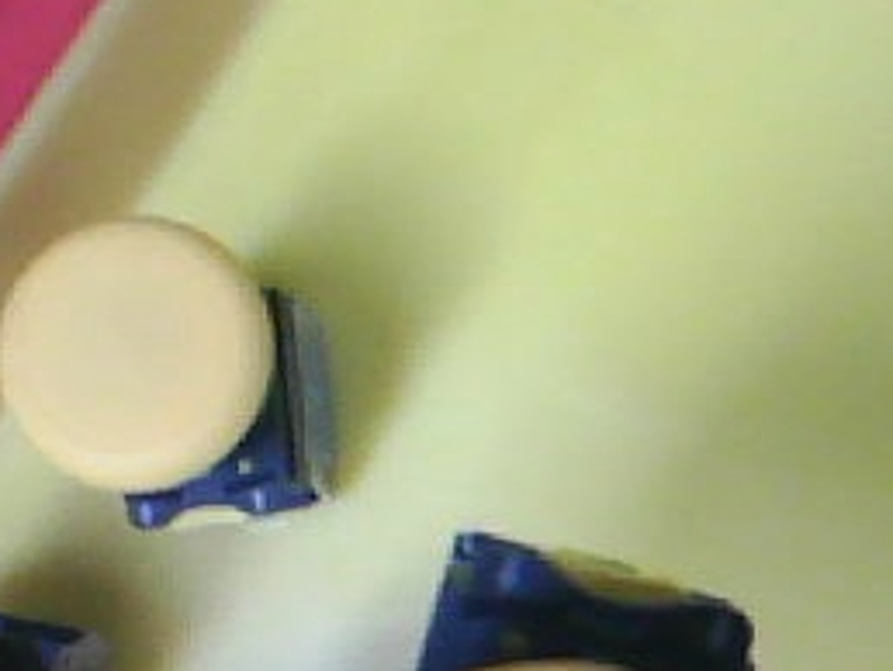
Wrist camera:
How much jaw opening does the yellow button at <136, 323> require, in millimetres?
about 37 millimetres
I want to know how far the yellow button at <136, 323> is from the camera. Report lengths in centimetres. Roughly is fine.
about 24 centimetres
